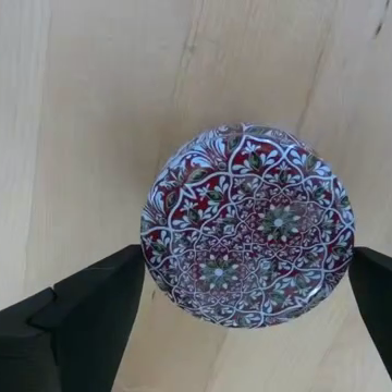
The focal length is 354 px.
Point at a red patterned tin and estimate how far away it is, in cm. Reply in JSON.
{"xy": [247, 224], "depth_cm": 9.7}
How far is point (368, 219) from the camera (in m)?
0.138
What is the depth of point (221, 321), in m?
0.109
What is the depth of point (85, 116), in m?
0.130
